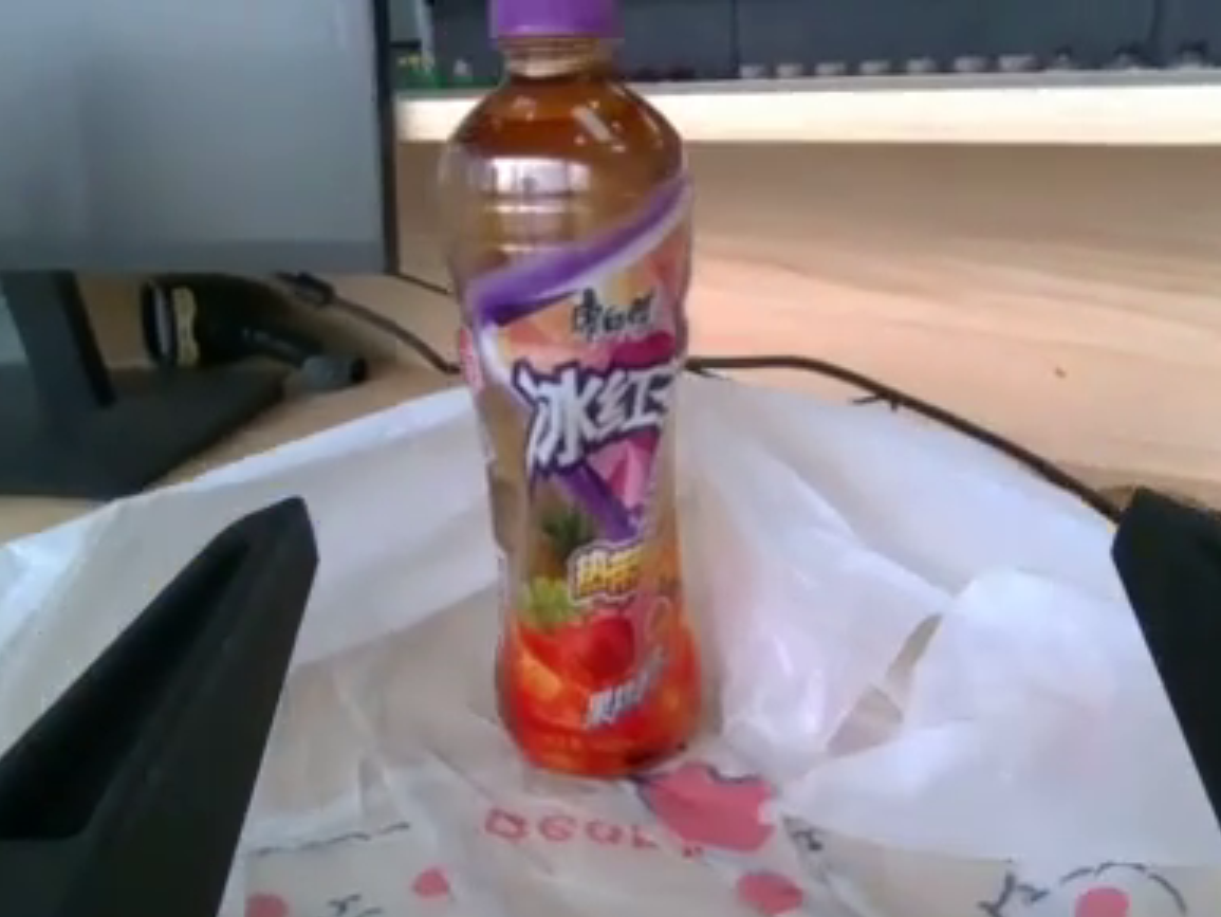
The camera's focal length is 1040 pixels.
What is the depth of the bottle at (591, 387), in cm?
26.5
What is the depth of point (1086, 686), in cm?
24.7
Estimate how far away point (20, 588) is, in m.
0.27
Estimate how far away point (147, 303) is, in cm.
69.9
